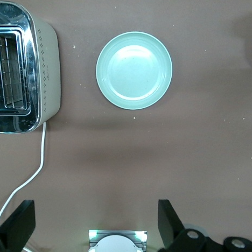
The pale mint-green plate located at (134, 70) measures 199 millimeters across.
